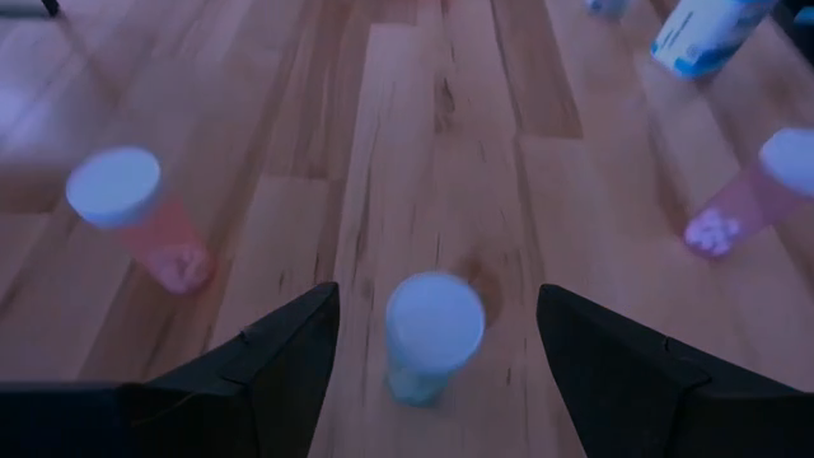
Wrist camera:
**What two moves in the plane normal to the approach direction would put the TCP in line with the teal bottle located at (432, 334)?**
left 0.4 centimeters, then down 0.5 centimeters

